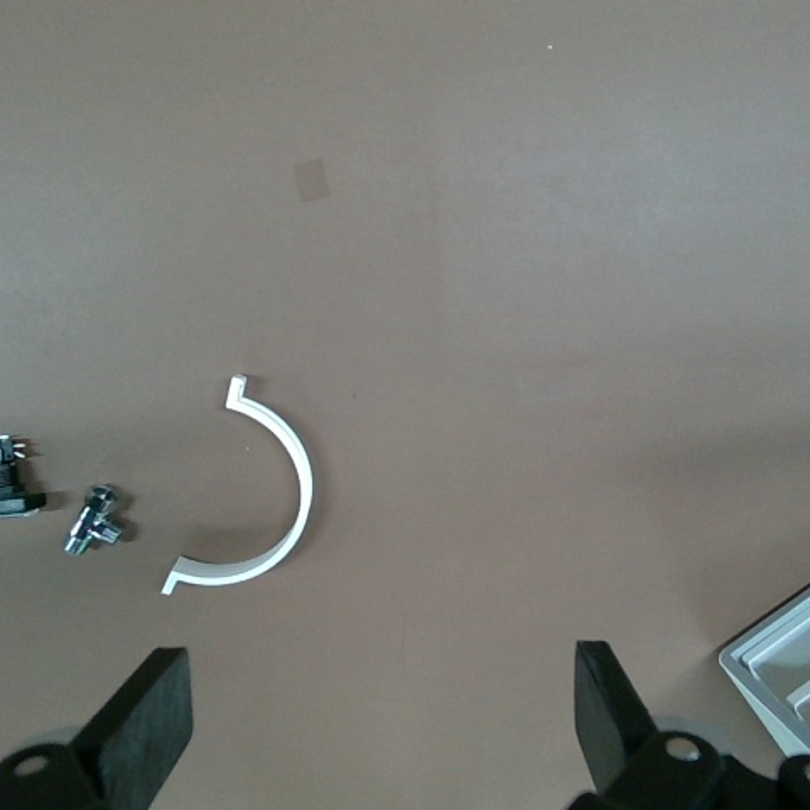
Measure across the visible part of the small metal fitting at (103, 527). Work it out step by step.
Physical span: about 3.6 cm
Edge pixels: (79, 515), (120, 535)
Span in pixels = sqrt((120 - 79)^2 + (535 - 515)^2) = 46 px
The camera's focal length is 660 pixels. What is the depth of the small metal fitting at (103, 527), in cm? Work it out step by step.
Distance = focal length * physical span / span in pixels = 660 * 3.6 / 46 = 51.7 cm
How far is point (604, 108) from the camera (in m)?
0.525
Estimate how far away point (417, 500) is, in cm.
57.0
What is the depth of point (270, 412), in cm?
53.3
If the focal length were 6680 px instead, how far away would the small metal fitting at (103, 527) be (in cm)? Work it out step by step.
Distance = focal length * physical span / span in pixels = 6680 * 3.6 / 46 = 522.8 cm
